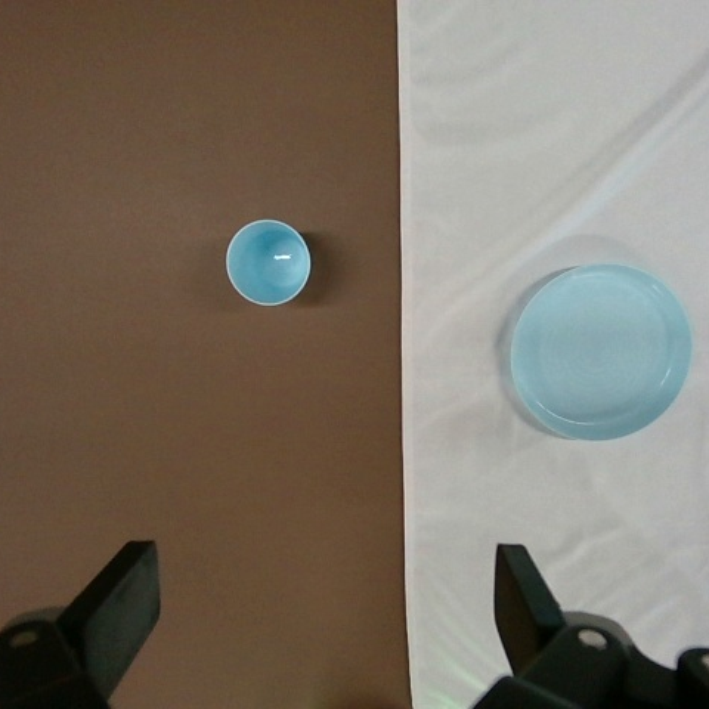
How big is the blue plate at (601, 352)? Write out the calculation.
Real size ≈ 18.4 cm
Opposite edges: (510, 351), (690, 351)
Size in the image = 690 - 510 = 180 px
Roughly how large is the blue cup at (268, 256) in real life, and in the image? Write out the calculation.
Real size ≈ 8.3 cm
Opposite edges: (268, 220), (268, 306)
Size in the image = 306 - 220 = 86 px
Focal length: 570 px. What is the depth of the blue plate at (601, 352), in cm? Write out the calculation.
Depth = focal length · real size / size in the image = 570 · 18.4 / 180 = 58.3 cm
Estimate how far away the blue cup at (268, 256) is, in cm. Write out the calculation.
Depth = focal length · real size / size in the image = 570 · 8.3 / 86 = 55.0 cm
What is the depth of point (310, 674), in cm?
67.0
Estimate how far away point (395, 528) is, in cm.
63.7
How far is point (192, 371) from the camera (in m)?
0.62
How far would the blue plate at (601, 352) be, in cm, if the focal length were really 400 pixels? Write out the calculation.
Depth = focal length · real size / size in the image = 400 · 18.4 / 180 = 40.9 cm
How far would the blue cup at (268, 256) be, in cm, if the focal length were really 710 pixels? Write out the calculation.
Depth = focal length · real size / size in the image = 710 · 8.3 / 86 = 68.5 cm
